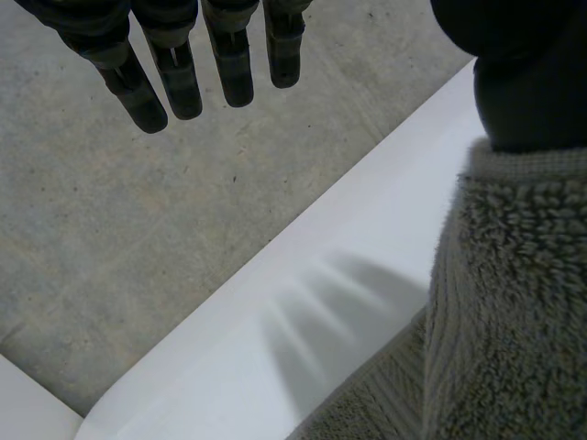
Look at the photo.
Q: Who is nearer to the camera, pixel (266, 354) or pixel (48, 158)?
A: pixel (266, 354)
